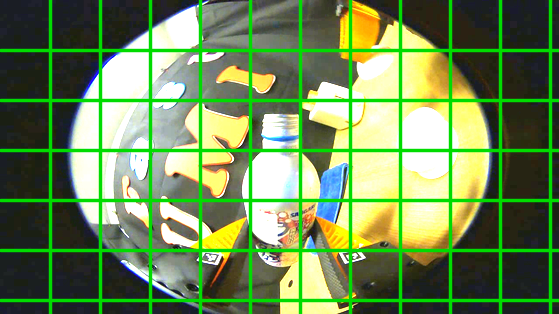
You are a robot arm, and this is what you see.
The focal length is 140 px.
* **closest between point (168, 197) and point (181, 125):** point (168, 197)
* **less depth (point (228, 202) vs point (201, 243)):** point (201, 243)
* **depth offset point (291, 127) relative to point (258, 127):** -48.4 centimeters
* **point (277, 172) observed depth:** 8.9 centimeters
